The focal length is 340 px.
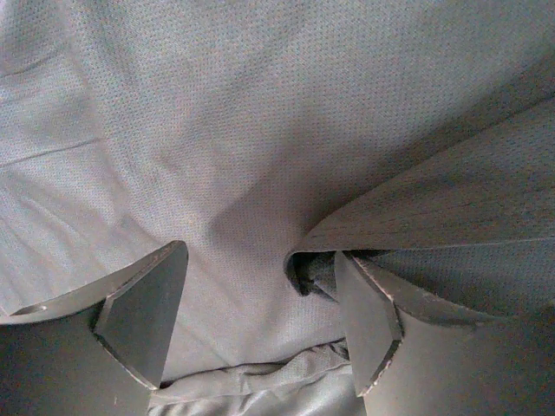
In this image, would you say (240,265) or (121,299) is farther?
(240,265)

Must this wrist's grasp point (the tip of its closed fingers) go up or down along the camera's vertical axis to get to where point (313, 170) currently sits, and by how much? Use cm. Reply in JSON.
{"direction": "up", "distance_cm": 3.4}

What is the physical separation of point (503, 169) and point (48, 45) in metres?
0.181

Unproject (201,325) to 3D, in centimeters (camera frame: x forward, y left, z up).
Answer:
(23.1, 4.7, -7.8)

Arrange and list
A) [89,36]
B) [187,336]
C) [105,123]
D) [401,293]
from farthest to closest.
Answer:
1. [187,336]
2. [105,123]
3. [89,36]
4. [401,293]

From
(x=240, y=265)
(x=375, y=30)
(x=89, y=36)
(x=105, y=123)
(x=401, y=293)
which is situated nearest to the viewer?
(x=401, y=293)

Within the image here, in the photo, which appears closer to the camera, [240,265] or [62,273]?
[240,265]

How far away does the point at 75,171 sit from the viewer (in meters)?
0.176

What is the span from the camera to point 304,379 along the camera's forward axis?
0.219m

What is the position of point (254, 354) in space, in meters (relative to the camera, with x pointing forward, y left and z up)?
(0.236, 0.011, -0.099)

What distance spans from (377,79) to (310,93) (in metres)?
0.024

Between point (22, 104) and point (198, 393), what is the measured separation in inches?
9.95

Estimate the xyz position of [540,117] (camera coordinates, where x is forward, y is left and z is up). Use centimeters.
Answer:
(10.9, -8.8, 3.1)

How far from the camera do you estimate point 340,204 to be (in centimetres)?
15.5

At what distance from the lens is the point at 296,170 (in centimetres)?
14.8

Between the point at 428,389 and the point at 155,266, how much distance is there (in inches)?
3.40

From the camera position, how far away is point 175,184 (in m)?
0.169

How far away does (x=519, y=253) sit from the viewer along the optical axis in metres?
0.133

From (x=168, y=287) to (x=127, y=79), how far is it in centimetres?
8.8

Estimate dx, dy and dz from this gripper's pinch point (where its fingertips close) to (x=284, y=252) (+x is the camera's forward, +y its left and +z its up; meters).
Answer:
(0.029, -0.012, -0.005)

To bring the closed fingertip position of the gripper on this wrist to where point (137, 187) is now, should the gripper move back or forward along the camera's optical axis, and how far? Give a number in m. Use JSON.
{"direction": "forward", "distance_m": 0.024}

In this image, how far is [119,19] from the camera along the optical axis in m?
0.128

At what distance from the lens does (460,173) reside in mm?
123

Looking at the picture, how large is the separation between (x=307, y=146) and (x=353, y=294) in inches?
2.40

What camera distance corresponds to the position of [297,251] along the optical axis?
5.79 inches

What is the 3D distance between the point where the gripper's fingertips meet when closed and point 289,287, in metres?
0.052

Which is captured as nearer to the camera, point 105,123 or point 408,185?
point 408,185
